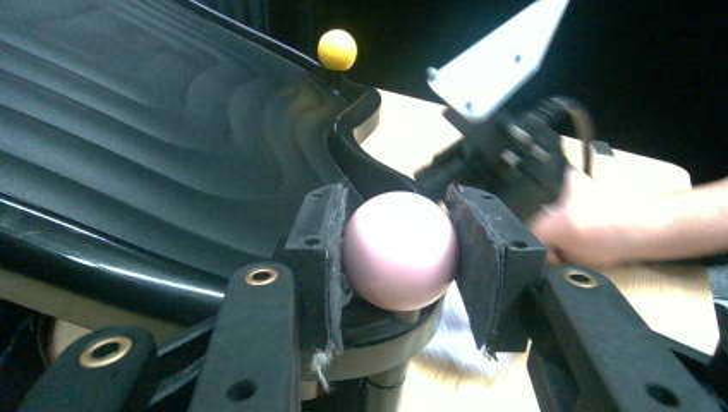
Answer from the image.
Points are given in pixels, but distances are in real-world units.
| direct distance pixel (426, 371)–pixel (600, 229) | 14.6 cm |
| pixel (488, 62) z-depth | 18.7 cm |
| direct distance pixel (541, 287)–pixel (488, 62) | 14.7 cm |
